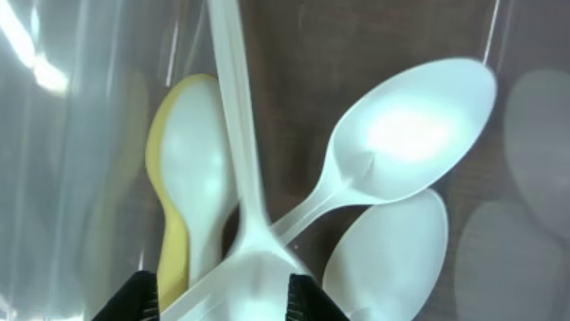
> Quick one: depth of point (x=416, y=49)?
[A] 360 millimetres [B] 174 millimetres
[B] 174 millimetres
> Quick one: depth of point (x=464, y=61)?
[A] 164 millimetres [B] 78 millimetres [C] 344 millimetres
[A] 164 millimetres
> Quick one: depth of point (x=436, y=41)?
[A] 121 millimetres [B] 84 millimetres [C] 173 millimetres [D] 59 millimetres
[C] 173 millimetres
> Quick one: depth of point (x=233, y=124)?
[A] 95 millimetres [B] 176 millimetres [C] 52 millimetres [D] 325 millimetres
[B] 176 millimetres
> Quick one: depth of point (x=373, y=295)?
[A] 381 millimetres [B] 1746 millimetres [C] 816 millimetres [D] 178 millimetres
[D] 178 millimetres
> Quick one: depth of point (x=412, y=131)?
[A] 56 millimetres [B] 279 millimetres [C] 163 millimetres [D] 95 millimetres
[C] 163 millimetres
